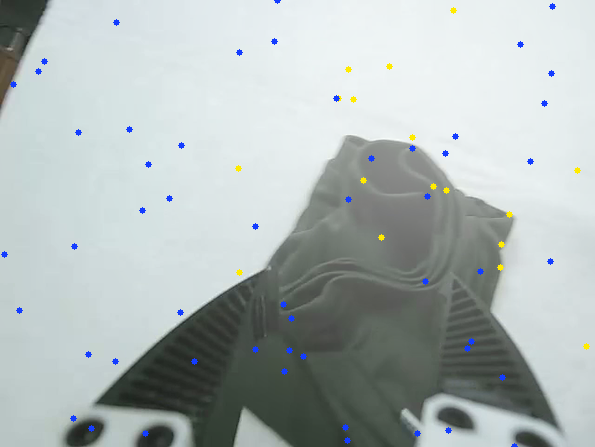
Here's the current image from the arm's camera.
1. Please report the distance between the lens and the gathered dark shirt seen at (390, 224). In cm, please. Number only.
21.9
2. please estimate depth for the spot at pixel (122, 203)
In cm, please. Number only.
28.2
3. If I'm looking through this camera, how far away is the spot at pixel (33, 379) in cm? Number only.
28.7
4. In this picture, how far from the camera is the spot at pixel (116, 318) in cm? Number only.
27.4
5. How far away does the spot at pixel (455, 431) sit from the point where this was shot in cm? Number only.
7.1
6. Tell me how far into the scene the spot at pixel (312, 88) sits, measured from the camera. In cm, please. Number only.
25.5
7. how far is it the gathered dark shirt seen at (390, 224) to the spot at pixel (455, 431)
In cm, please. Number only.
15.3
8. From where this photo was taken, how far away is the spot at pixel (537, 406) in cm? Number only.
7.7
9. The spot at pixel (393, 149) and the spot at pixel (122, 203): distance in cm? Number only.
18.2
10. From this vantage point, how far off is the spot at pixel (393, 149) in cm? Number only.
21.2
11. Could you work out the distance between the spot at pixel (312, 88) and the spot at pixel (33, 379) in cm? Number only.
26.9
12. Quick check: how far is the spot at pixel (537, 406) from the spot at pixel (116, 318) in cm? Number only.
25.7
